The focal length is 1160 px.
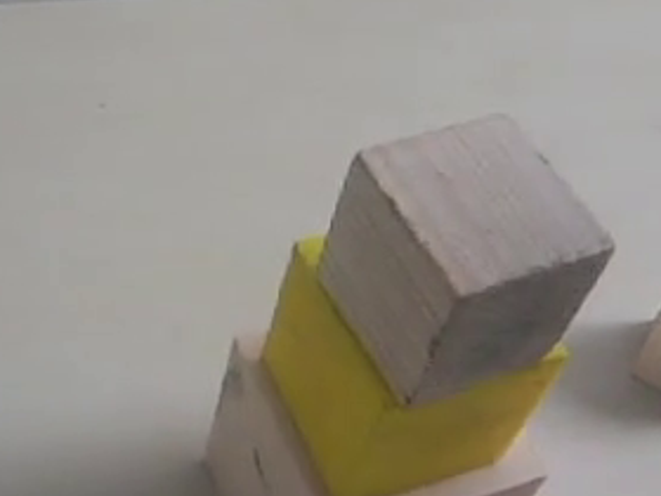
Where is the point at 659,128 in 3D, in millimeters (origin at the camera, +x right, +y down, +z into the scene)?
(175, -63, 638)

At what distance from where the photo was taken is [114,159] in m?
0.539

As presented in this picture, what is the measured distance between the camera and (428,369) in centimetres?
29.5

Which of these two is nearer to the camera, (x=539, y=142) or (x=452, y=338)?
(x=452, y=338)

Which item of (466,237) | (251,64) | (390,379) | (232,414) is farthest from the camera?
(251,64)

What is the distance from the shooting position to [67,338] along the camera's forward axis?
18.30 inches

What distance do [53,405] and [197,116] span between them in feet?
0.596

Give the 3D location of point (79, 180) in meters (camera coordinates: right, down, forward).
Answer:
(-0.114, -0.031, 0.525)

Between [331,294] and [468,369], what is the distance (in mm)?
43

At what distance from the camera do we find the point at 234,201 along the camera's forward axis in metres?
0.536

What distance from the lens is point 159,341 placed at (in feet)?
1.557

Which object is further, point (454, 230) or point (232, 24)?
point (232, 24)

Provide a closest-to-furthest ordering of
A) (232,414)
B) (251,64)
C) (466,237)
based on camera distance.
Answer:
(466,237) → (232,414) → (251,64)

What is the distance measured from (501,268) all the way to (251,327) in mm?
224

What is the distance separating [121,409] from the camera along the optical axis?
0.448 metres

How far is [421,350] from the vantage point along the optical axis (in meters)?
0.292

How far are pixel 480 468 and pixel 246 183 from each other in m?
0.221

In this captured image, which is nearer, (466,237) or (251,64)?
(466,237)

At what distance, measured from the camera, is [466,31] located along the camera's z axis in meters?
0.660

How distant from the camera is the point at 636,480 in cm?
48.0

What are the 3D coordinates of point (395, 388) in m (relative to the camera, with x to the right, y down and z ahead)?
(0.017, 0.037, 0.307)

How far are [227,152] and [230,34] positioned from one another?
8.9 centimetres

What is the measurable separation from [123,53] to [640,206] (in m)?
0.270
